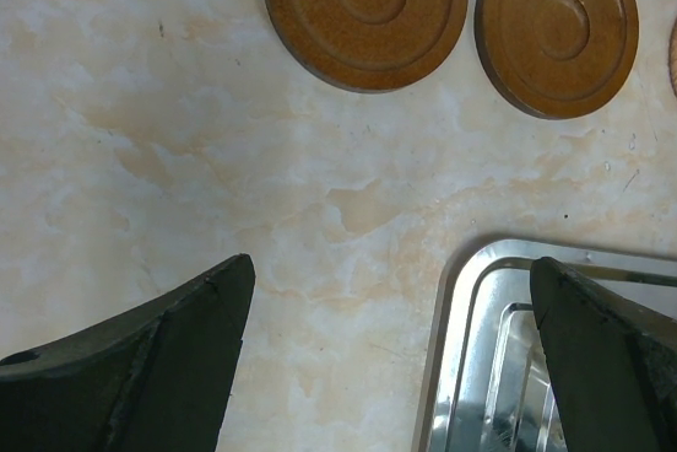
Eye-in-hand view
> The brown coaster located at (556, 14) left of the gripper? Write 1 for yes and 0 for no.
0
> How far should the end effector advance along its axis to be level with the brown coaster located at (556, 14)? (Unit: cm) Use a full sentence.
Looking down the gripper's axis, the fingertips are behind the brown coaster located at (556, 14) by 19 cm.
